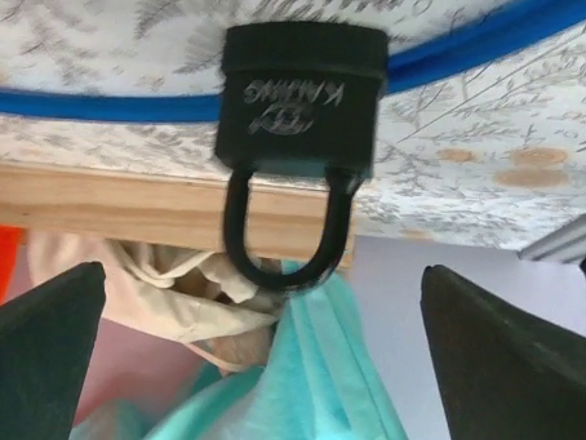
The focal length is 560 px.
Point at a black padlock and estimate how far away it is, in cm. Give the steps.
Position in the image: (303, 69)
Opposite edges: (287, 289), (308, 22)
Apparent span = √((308 - 287)² + (289 - 22)²) = 268 px
True span ≈ 8.6 cm
Depth = focal length × true span / apparent span = 560 × 8.6 / 268 = 18.0 cm
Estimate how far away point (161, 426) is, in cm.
55.5
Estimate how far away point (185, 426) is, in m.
0.55
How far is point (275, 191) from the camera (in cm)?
41.1
